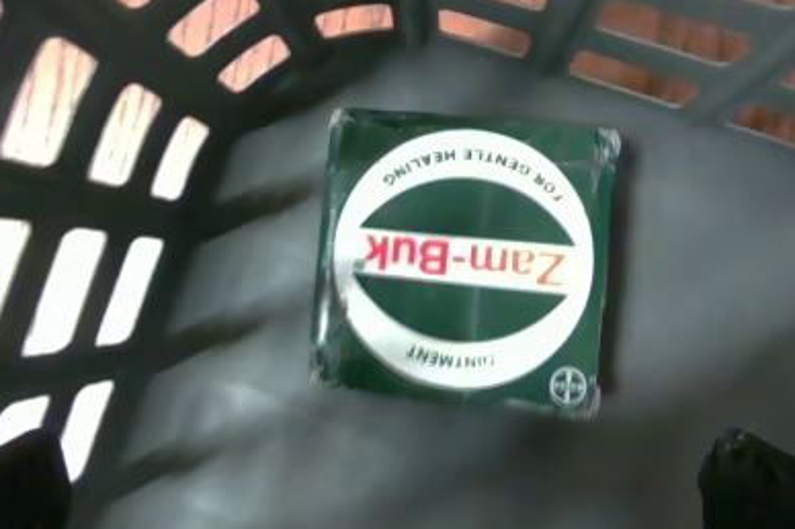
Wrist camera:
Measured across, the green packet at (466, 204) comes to 2.5 in.
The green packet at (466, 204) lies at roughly 5.9 in from the camera.
